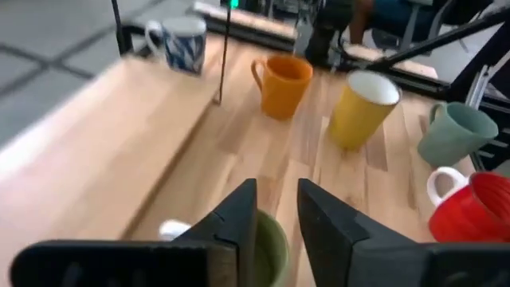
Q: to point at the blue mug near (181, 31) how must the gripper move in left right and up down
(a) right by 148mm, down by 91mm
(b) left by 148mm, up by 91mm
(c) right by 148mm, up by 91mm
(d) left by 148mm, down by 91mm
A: b
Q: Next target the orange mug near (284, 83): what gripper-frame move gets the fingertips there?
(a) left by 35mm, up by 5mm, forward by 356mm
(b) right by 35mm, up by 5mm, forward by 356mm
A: b
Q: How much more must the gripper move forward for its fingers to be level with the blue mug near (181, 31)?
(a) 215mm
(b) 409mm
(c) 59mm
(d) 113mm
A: b
